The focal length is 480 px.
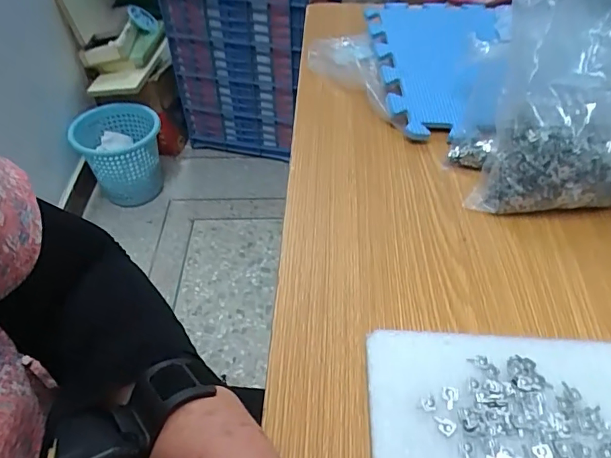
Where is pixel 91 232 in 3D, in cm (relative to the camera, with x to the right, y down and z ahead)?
(-16.3, 0.3, 36.6)

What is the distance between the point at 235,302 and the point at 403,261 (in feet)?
3.213

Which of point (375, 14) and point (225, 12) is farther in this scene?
point (225, 12)

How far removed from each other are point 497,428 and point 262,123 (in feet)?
5.301

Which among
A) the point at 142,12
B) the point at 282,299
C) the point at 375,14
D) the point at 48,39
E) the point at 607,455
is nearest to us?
the point at 607,455

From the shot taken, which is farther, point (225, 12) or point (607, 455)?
point (225, 12)

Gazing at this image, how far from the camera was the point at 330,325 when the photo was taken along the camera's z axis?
14.22 inches

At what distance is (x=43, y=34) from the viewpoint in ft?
4.591

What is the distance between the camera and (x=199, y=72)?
1.698m

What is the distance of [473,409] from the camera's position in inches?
12.09

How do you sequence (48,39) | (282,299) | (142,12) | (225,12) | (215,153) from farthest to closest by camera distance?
(215,153)
(142,12)
(225,12)
(48,39)
(282,299)

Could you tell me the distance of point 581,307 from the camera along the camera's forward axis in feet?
1.210

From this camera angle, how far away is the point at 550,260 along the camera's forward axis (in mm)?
406

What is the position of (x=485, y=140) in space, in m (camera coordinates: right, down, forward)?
(0.188, -0.093, 0.505)

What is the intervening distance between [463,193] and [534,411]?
0.755 feet

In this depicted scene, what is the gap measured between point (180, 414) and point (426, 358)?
0.556 feet

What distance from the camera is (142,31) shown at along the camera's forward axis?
1.738 m

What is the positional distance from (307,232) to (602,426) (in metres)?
0.258

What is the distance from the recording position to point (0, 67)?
4.794 ft

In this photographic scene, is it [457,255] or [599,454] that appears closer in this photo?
[599,454]

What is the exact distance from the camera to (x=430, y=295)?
37.8 centimetres

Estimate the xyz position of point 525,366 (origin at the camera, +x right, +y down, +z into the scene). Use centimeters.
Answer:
(15.0, 9.4, 32.8)

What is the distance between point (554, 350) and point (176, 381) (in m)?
0.256
